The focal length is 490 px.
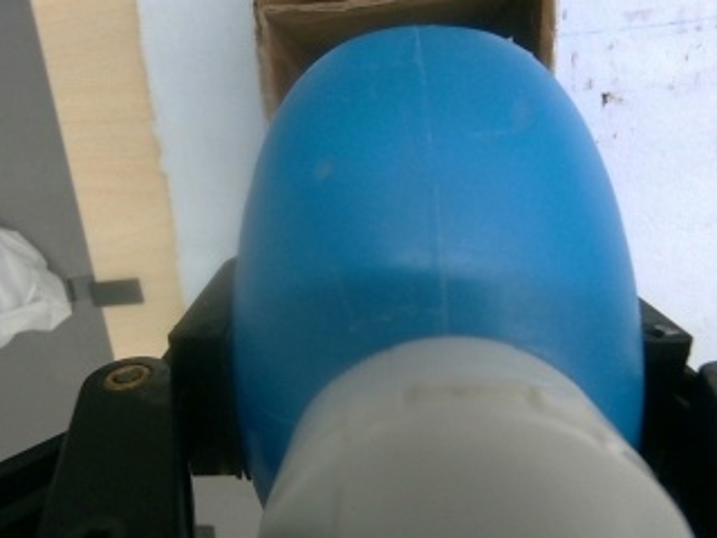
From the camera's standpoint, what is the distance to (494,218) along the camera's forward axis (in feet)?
0.218

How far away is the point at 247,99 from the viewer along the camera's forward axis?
336 mm

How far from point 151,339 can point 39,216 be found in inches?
33.57

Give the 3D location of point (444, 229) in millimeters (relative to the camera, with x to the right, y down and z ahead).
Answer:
(12, -5, 66)

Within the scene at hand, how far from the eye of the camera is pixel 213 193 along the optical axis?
0.355 m

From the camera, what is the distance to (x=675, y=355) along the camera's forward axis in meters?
0.076

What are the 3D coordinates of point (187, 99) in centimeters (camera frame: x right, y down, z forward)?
(-12.0, -11.9, 34.1)

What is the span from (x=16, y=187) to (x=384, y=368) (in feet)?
4.077

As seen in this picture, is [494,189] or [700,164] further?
[700,164]

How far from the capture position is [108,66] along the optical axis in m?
0.345

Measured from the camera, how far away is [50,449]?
0.226 ft

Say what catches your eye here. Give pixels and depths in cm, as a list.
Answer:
- bottle [433,225]: 6.6 cm
- white cap [467,447]: 4.8 cm

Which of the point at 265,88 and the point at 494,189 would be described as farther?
the point at 265,88

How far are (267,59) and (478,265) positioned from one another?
0.440 ft

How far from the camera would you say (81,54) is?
0.346m

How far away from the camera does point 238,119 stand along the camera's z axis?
0.340 metres

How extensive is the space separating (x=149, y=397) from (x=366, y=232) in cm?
3.8

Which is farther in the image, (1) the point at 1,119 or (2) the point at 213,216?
(1) the point at 1,119
